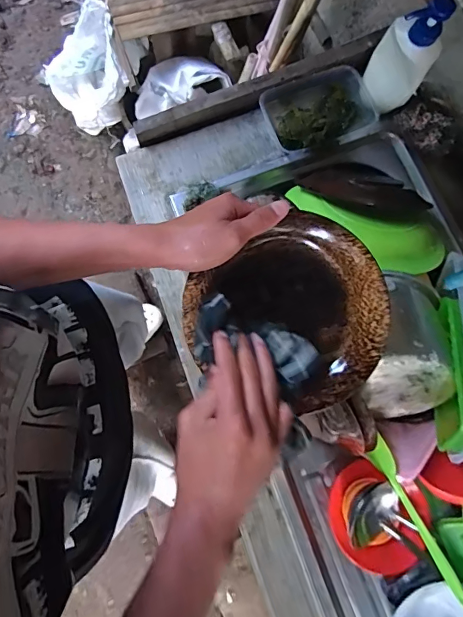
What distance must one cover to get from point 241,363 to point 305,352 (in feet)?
0.226

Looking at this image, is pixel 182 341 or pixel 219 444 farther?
pixel 182 341

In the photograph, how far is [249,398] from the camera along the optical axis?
402mm

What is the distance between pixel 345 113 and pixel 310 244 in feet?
1.239

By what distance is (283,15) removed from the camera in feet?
2.332

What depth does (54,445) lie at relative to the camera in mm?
366

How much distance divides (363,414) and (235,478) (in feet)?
0.725

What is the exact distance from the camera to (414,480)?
616 millimetres

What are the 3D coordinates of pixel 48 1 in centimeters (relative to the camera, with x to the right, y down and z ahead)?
(-79.1, -132.3, 152.8)

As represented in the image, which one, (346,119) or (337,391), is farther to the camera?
(346,119)

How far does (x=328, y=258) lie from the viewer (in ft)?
1.449

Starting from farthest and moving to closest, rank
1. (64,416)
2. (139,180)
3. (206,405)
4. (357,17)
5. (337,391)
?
(357,17) → (139,180) → (337,391) → (206,405) → (64,416)

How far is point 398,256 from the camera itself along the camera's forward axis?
1.916 feet

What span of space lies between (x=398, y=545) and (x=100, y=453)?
0.399 m

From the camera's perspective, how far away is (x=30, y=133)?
4.876ft

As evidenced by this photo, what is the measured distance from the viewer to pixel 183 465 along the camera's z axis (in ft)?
1.346

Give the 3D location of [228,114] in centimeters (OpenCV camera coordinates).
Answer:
(-0.3, -32.8, 67.3)

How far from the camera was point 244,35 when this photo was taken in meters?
1.315

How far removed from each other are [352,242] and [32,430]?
12.52 inches

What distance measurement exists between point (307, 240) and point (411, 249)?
0.229 meters

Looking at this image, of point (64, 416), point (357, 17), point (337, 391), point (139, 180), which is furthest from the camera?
point (357, 17)

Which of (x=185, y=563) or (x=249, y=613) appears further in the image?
(x=249, y=613)

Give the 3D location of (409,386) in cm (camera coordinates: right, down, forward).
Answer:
(20.1, 7.6, 57.2)
